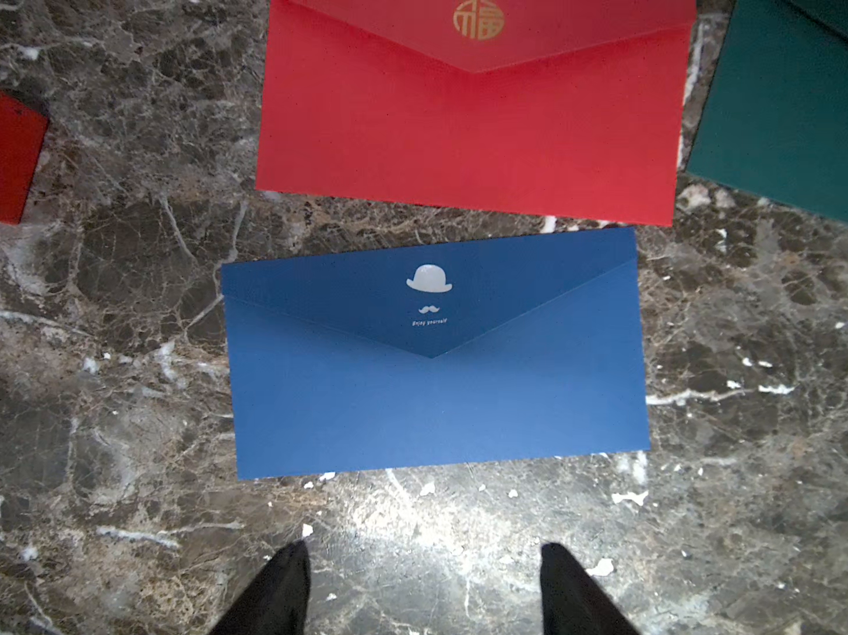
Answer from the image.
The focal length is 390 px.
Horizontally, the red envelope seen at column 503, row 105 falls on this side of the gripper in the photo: right
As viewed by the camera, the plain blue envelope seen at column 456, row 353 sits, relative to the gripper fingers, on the right.
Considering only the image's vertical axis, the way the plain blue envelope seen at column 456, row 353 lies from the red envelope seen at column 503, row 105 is down.
